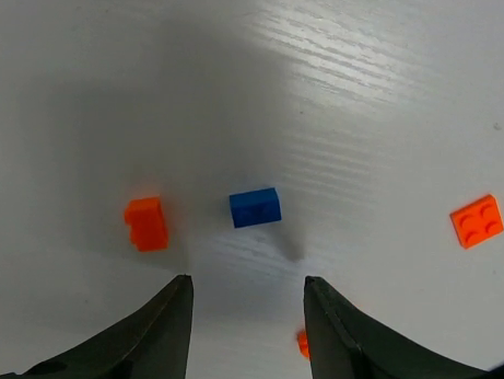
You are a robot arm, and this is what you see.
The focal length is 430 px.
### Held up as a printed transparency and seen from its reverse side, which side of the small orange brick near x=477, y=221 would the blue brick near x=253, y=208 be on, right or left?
right

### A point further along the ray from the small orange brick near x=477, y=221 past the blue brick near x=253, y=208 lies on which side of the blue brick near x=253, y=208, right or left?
left

